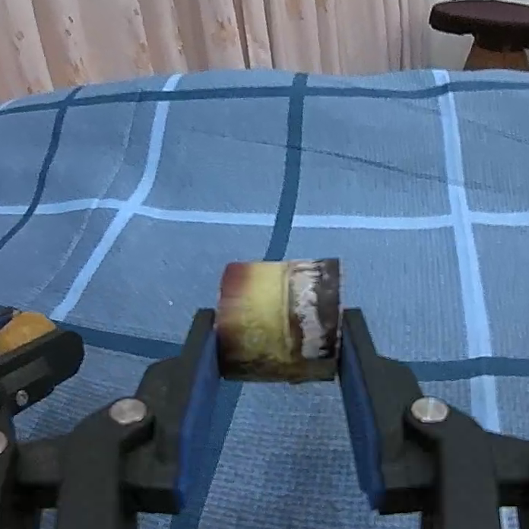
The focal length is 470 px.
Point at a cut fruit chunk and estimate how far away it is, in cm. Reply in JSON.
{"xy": [280, 331], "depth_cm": 10.5}
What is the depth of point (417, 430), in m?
0.07
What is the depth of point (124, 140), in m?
0.35
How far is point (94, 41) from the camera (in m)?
1.13
